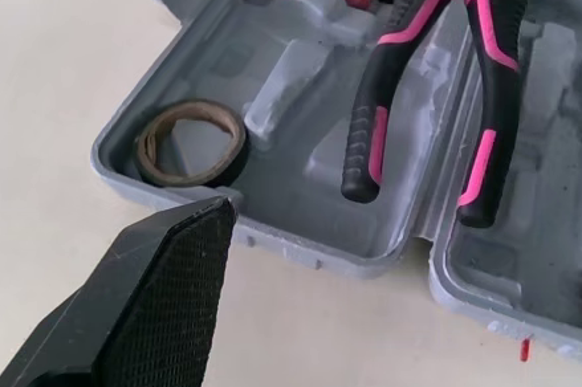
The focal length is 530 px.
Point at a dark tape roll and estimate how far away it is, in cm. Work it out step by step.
Position in the image: (223, 117)
Edge pixels: (137, 143), (247, 143)
Apparent size = 247 - 137 = 110 px
Physical size ≈ 4.2 cm
Distance = focal length * physical size / apparent size = 530 * 4.2 / 110 = 20.2 cm
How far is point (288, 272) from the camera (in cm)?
19.2
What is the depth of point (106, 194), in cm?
20.0
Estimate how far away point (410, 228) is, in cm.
18.6
